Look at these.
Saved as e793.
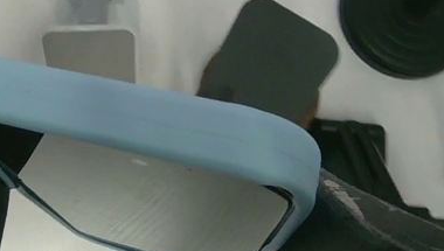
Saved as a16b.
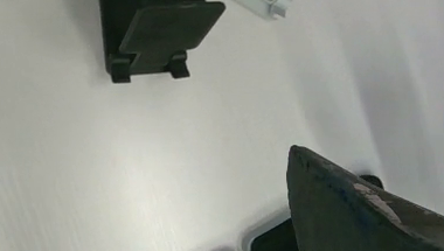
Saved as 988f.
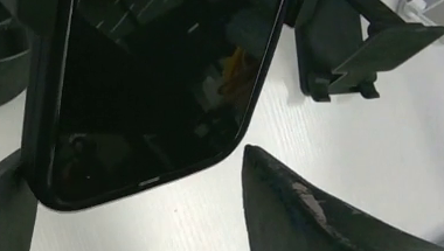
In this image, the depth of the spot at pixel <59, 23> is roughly 9.9cm.
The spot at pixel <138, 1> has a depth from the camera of 10.9cm.
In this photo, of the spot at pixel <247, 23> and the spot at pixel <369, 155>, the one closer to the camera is the spot at pixel <247, 23>.
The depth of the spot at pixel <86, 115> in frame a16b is 41.8cm.
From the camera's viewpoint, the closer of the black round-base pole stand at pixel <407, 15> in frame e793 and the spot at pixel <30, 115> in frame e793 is the spot at pixel <30, 115> in frame e793.
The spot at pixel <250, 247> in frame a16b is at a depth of 48.1cm.
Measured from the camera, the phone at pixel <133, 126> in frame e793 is 8.3cm away.
